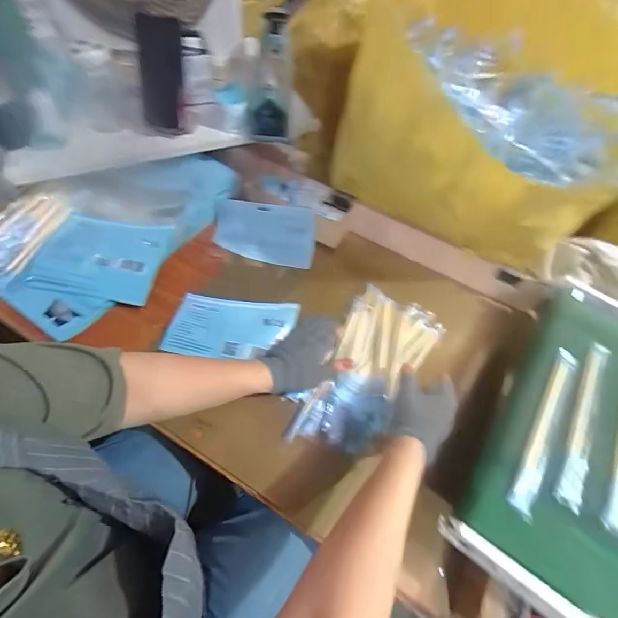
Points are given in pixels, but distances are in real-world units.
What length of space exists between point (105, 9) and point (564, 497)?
1.045 m

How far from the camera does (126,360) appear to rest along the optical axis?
0.396 meters

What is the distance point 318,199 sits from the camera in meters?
0.708

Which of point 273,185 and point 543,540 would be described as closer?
point 543,540

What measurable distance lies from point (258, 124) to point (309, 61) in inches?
11.81

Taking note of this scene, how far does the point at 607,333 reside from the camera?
0.509 m

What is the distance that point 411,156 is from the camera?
1.749 ft

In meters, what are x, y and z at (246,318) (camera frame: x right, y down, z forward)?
(-0.104, 0.016, 0.616)

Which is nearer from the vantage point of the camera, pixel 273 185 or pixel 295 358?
pixel 295 358

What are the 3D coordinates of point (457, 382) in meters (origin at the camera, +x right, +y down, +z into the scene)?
(0.233, 0.116, 0.585)

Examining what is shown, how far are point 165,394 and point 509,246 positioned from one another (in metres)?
0.536

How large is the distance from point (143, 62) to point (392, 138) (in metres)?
0.576

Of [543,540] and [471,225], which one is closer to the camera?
[543,540]

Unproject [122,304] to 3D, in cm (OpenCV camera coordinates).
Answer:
(-30.4, -0.7, 60.5)

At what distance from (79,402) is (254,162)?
1.869ft

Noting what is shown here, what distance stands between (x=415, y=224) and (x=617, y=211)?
2.486 ft

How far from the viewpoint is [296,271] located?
0.696 m

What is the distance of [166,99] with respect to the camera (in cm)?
83.5

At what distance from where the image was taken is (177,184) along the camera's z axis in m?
0.682

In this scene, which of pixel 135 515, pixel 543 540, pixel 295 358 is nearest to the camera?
pixel 135 515

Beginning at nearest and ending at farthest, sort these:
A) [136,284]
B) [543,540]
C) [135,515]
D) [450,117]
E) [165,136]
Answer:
[135,515] → [543,540] → [450,117] → [136,284] → [165,136]

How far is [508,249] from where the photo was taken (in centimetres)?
59.8

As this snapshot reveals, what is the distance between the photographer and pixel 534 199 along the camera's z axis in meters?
0.445
